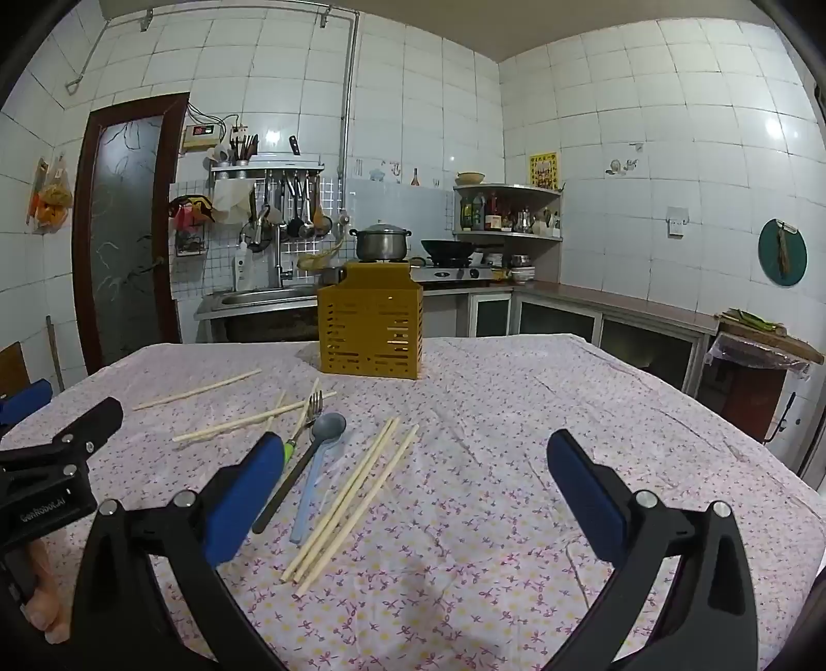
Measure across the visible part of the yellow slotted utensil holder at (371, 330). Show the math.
Actual span ≈ 15.7 cm
Edges: (317, 321), (422, 321)
Span in pixels = 422 − 317 = 105 px
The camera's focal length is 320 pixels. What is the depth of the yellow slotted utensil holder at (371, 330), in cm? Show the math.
Distance = focal length × actual span / span in pixels = 320 × 15.7 / 105 = 47.8 cm
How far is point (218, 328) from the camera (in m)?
0.98
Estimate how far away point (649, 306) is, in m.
1.22
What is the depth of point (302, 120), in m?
1.36
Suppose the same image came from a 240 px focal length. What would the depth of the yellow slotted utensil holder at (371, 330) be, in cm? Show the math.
Distance = focal length × actual span / span in pixels = 240 × 15.7 / 105 = 35.9 cm
